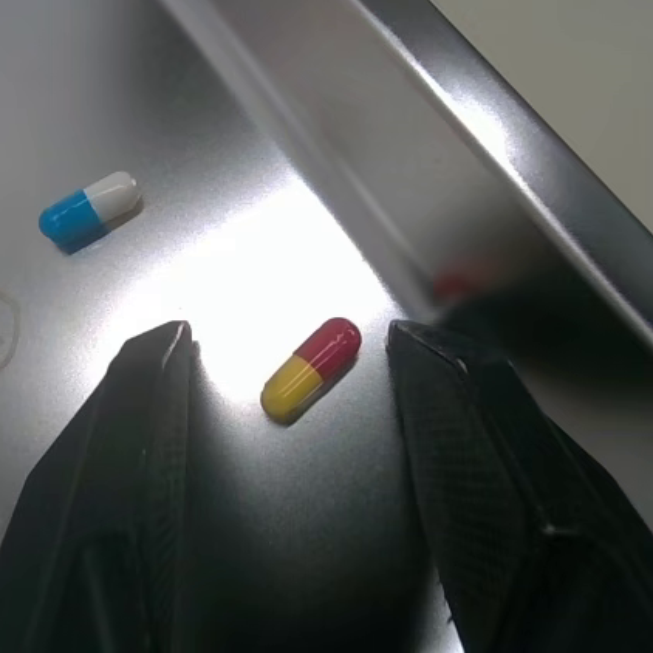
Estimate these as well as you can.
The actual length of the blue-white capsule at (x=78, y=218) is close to 19mm.
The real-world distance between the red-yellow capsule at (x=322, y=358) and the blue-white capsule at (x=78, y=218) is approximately 50mm.
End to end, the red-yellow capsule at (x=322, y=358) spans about 20mm.
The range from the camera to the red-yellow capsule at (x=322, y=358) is 98mm.
